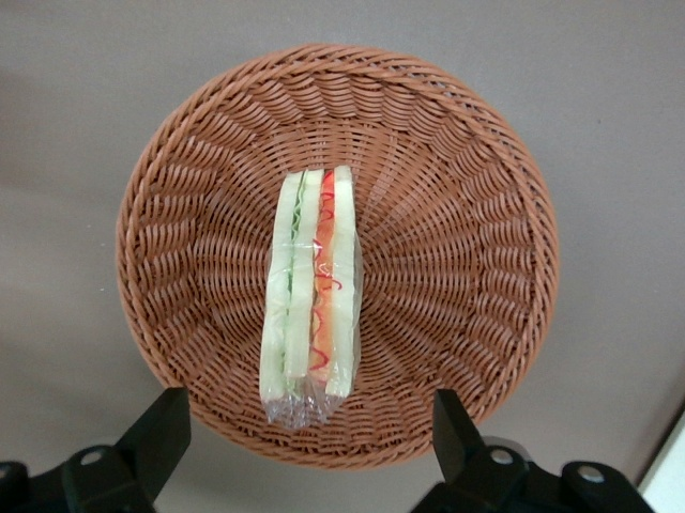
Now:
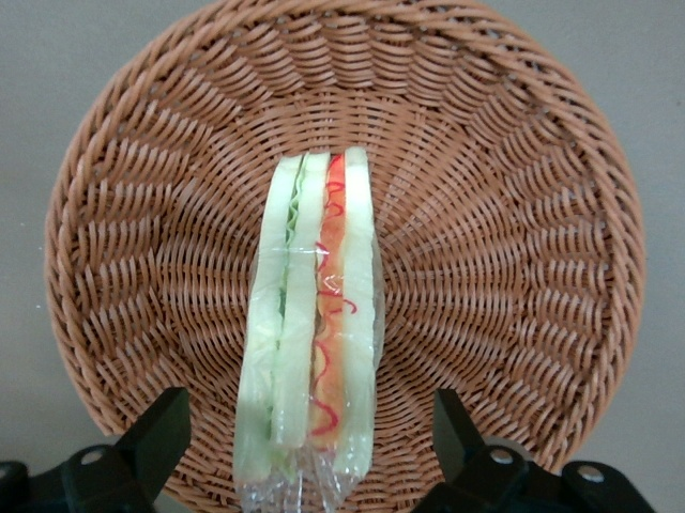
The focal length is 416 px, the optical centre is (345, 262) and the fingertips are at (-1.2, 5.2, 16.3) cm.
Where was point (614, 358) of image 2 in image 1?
[538, 320]
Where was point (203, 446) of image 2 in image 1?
[233, 393]
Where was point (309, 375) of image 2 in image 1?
[309, 331]
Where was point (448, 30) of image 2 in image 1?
[406, 83]
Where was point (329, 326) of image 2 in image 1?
[322, 298]
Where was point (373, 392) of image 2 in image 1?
[352, 342]
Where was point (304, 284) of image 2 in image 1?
[305, 270]
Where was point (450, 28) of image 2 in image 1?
[406, 82]
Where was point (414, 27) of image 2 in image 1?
[382, 80]
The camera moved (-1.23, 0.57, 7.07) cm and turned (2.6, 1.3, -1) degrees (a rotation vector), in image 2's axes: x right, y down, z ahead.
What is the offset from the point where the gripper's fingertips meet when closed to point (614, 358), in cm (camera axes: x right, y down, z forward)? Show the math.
Same point in image 1: (538, 320)
Lens distortion: small
With the camera's turn undone = (538, 320) rotated by (-2.6, -1.3, 1) degrees = (527, 342)
Disparity in x = 527 - 614 = -87 px
Pixels from centre = 527 - 345 = 182 px
Depth = (focal length × move right - pixels from centre × move ahead) / disparity = (416 × (-1.23) - 182 × 7.07) / (-87) = (-511.68 - 1286.74) / (-87) = -1798.42 / (-87) = 20.7 cm
Right of the camera ≈ 13.5 cm
Down from the camera ≈ 4.9 cm
Offset = (right, down, depth) - fingertips = (13.5, 4.9, 20.7) - (-1.2, 5.2, 16.3) = (14.7, -0.3, 4.4) cm
If I closed now, would that point be between the fingertips? no
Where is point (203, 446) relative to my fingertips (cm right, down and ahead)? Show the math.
Same point in image 1: (233, 393)
Lens distortion: small
With the camera's turn undone = (233, 393) rotated by (-2.6, -1.3, 1) degrees = (218, 413)
Disparity in y = 413 - 446 = -33 px
Pixels from centre = 413 - 262 = 151 px
Depth = (focal length × move down - pixels from centre × move ahead) / disparity = (416 × 0.57 - 151 × 7.07) / (-33) = (237.12 - 1067.57) / (-33) = -830.45 / (-33) = 25.2 cm
Right of the camera ≈ -8.6 cm
Down from the camera ≈ 11.3 cm
Offset = (right, down, depth) - fingertips = (-8.6, 11.3, 25.2) - (-1.2, 5.2, 16.3) = (-7.4, 6.1, 8.9) cm
If I closed now, would that point be between the fingertips? no
